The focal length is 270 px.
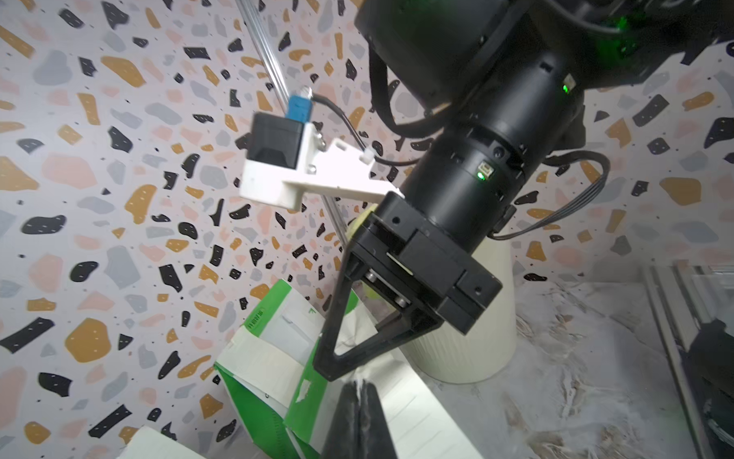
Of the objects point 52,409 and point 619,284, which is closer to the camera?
point 52,409

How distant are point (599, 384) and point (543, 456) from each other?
0.145 m

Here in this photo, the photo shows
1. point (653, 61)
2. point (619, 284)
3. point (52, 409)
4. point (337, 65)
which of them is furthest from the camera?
point (337, 65)

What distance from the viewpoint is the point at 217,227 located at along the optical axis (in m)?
0.617

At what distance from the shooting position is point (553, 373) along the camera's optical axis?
1.493 ft

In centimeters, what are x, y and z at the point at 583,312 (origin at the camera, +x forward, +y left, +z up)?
(53.2, -41.9, -15.2)

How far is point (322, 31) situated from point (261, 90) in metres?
0.208

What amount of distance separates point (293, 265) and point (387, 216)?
70.6cm

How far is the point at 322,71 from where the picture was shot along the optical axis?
71.8 cm

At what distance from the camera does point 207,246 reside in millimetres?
598

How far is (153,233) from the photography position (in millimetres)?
520

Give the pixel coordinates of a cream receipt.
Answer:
(415,414)

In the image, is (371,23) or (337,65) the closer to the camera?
(371,23)

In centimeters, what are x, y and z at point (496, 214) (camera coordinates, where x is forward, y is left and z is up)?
(14.4, -6.7, 0.7)

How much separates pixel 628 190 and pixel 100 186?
37.70 inches

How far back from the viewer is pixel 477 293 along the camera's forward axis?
0.384ft

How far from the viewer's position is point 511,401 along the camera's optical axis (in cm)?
43.9

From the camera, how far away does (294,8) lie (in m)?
0.681
